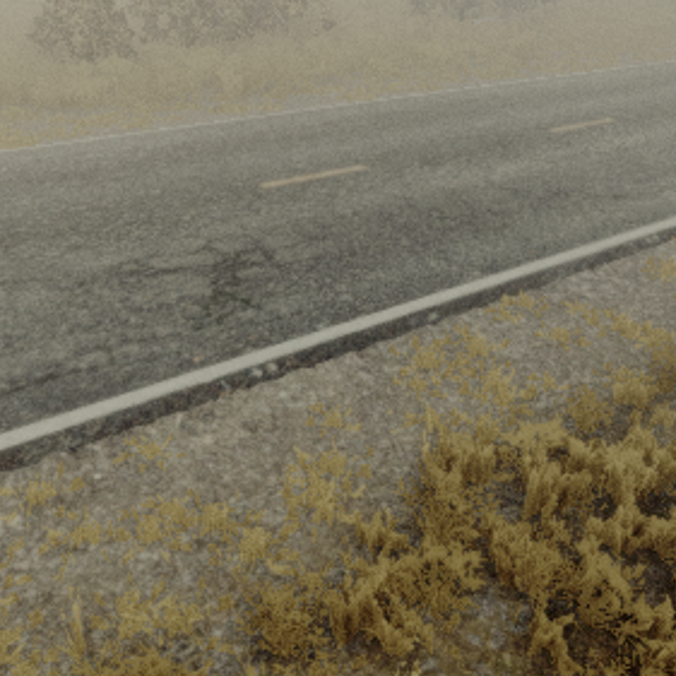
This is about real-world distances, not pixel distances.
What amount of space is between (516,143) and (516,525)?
8.89 meters

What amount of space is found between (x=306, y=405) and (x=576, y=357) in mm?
2801

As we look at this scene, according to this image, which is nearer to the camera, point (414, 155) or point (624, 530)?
point (624, 530)

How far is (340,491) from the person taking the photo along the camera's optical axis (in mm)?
5869

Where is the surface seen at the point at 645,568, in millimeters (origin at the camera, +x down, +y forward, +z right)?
(1616, 5316, 2174)

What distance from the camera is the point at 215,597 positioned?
5.01 m

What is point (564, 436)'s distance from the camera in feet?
19.7

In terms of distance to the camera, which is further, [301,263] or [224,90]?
[224,90]

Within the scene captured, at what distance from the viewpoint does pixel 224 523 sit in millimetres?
5488

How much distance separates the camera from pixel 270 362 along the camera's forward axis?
7154mm

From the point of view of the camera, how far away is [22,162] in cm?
1151

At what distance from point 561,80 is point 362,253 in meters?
11.2

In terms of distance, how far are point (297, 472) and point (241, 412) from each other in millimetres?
901

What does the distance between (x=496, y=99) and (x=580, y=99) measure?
1.79 m

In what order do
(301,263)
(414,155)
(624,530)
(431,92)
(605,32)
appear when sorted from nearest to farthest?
1. (624,530)
2. (301,263)
3. (414,155)
4. (431,92)
5. (605,32)

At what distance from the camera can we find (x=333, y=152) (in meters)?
12.1

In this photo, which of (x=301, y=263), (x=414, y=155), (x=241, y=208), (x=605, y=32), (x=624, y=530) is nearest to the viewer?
(x=624, y=530)

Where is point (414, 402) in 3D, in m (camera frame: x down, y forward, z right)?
(0.57, 6.87, 0.70)

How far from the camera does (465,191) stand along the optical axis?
1084 cm

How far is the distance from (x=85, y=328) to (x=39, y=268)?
1403 millimetres

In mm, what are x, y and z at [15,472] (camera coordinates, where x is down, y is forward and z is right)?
(1005, 5940, -2409)

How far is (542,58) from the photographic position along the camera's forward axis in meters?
20.5

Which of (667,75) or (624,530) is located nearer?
(624,530)
